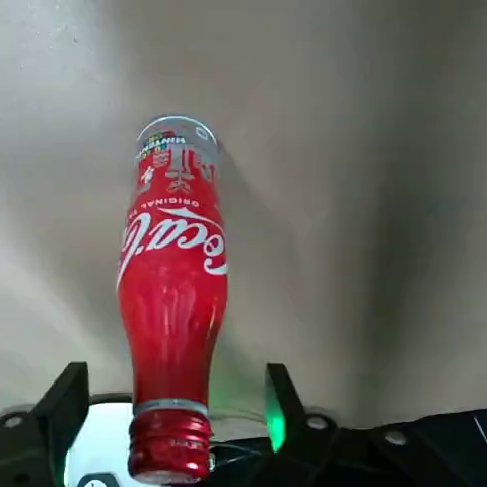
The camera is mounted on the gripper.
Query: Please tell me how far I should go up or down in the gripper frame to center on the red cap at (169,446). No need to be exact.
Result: down: 1 cm
